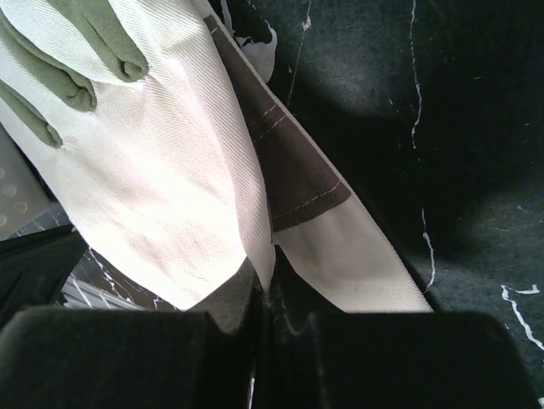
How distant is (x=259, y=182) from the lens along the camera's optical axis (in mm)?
110

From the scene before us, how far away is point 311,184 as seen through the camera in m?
0.122

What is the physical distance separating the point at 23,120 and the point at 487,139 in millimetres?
177

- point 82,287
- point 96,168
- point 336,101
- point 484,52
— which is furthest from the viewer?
point 82,287

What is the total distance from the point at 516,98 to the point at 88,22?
129mm

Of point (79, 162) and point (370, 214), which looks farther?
point (79, 162)

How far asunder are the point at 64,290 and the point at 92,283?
0.352 feet

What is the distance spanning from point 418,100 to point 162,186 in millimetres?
103

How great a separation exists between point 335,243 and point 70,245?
0.570 feet

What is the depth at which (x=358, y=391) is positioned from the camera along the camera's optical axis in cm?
2.9

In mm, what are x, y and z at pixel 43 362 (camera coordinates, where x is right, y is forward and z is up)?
(-20, 30, -14)

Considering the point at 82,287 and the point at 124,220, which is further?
the point at 82,287

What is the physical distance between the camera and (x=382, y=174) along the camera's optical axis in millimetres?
115

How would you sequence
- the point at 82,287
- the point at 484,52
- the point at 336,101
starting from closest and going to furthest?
the point at 484,52 < the point at 336,101 < the point at 82,287

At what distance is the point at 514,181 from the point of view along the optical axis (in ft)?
0.314

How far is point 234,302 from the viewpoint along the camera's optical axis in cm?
8.3

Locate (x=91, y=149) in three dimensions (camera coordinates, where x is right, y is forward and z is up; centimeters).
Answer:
(-7.8, 14.6, 2.4)

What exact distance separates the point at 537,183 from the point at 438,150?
27mm

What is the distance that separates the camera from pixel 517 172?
0.309 feet

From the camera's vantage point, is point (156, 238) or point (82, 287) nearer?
point (156, 238)

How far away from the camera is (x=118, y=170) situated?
0.147 meters

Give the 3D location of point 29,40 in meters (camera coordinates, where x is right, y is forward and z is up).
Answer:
(-0.089, 0.124, 0.060)

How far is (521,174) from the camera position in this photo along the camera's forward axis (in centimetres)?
9.4
